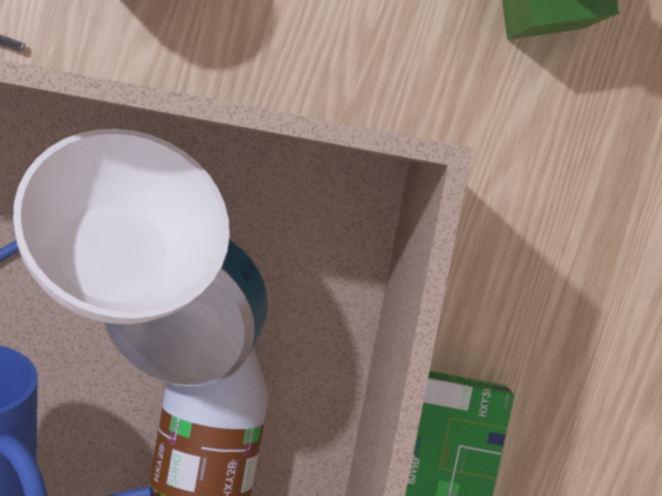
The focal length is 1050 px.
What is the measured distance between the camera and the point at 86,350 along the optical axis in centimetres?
63.6

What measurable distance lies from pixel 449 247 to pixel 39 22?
303mm

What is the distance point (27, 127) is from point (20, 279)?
3.58 inches

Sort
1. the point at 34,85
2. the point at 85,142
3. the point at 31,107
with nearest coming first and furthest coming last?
the point at 34,85 < the point at 85,142 < the point at 31,107

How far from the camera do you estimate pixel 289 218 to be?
633mm

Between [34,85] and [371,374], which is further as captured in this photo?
[371,374]

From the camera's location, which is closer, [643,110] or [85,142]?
[85,142]

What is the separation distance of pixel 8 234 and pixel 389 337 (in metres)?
0.24

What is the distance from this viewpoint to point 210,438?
0.58 metres

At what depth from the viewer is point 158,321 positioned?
547 mm

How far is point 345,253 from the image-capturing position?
0.64m

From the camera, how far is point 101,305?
0.50m

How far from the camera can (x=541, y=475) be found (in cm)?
65.6

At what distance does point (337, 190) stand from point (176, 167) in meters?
0.14

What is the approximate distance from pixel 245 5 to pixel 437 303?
0.25m

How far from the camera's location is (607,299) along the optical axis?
2.121 ft

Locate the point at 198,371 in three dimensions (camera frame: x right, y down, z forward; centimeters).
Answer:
(-7.0, 6.5, 55.6)

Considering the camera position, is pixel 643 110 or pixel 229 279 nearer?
pixel 229 279

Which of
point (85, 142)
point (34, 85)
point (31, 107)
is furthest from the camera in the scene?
point (31, 107)

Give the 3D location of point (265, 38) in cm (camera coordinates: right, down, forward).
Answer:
(-3.9, -12.5, 62.6)

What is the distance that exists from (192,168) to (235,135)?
0.385 ft

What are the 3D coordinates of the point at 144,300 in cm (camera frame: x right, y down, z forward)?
(-9.0, 2.5, 50.8)

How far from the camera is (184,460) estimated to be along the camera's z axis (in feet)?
1.92
